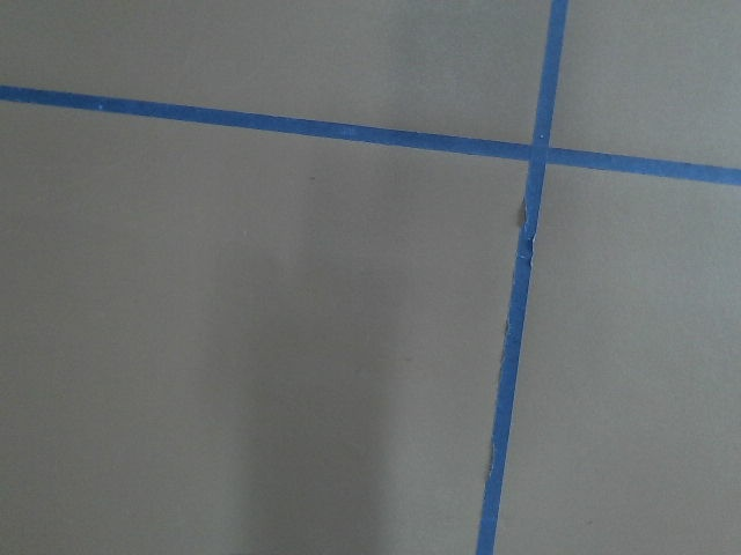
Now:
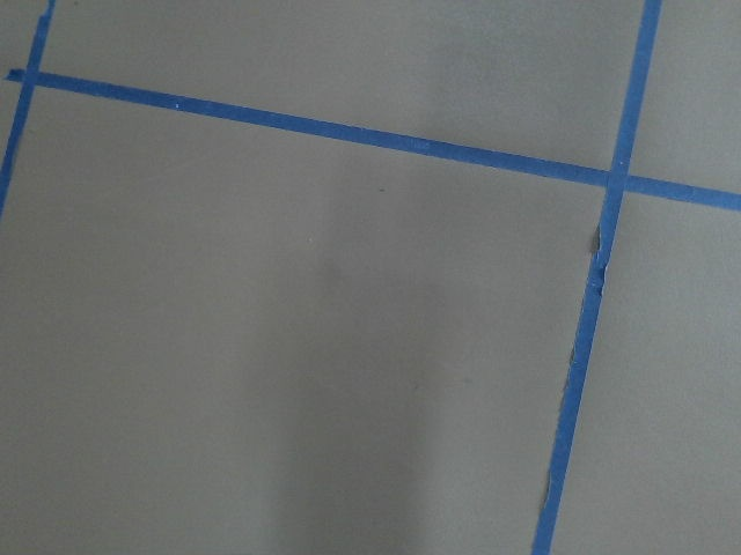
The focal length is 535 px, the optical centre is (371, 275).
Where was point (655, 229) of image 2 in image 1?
[578, 199]
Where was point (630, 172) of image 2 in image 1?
[551, 145]
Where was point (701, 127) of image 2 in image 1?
[616, 97]
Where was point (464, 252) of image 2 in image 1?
[397, 234]
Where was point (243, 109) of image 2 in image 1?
[168, 106]
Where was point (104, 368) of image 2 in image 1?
[48, 375]
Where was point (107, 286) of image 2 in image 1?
[44, 293]
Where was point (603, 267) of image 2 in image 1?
[531, 239]
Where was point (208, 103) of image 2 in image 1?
[132, 102]
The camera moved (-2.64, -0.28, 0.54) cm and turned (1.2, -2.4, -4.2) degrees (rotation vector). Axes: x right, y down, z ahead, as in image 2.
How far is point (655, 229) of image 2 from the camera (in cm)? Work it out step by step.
Match in image 1: (578, 199)
Lens distortion: small
With the camera's turn undone = (578, 199) rotated by (-1.2, 2.4, 4.2) degrees = (608, 226)
Parallax in x = 608 - 655 = -47 px
Pixels from centre = 608 - 371 = 237 px
Depth = (focal length * move right - pixels from centre * move ahead) / parallax = (535 * (-2.64) - 237 * 0.54) / (-47) = (-1412.4 - 127.98) / (-47) = -1540.38 / (-47) = 32.8 cm
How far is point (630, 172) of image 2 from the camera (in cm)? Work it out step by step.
Match in image 1: (551, 145)
Lens distortion: small
With the camera's turn undone = (551, 145) rotated by (-1.2, 2.4, 4.2) degrees = (584, 169)
Parallax in x = 584 - 630 = -46 px
Pixels from centre = 584 - 371 = 213 px
Depth = (focal length * move right - pixels from centre * move ahead) / parallax = (535 * (-2.64) - 213 * 0.54) / (-46) = (-1412.4 - 115.02) / (-46) = -1527.42 / (-46) = 33.2 cm
